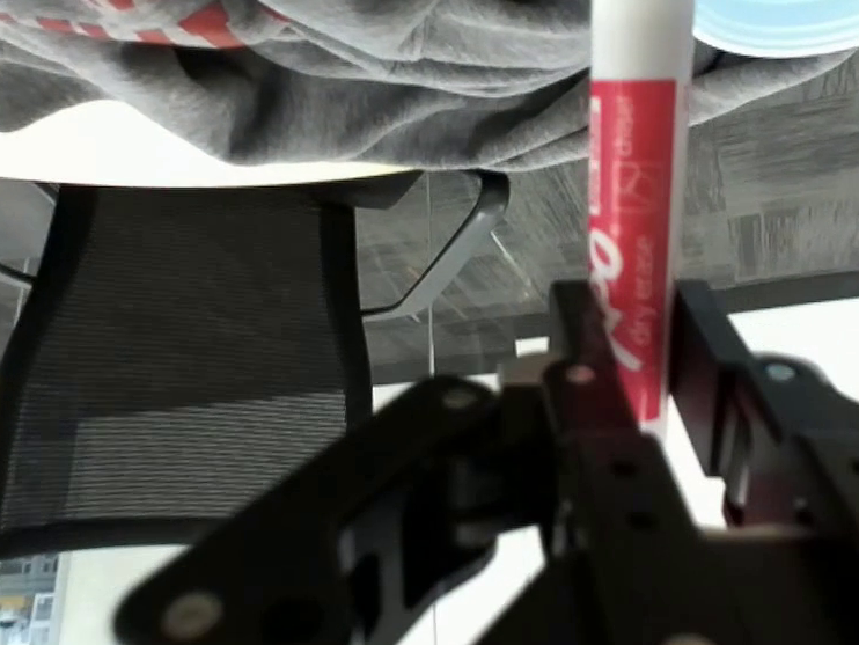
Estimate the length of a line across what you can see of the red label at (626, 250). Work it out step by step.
True size: about 1.4 cm
Edge pixels: (589, 250), (669, 250)
Size in the image = 669 - 589 = 80 px
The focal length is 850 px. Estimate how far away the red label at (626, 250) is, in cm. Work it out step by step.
Distance = focal length * true size / size in the image = 850 * 1.4 / 80 = 14.9 cm
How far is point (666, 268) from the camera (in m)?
0.15
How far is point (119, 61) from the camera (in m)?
0.33
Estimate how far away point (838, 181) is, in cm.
227.8
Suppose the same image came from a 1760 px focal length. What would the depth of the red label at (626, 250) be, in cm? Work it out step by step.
Distance = focal length * true size / size in the image = 1760 * 1.4 / 80 = 30.8 cm
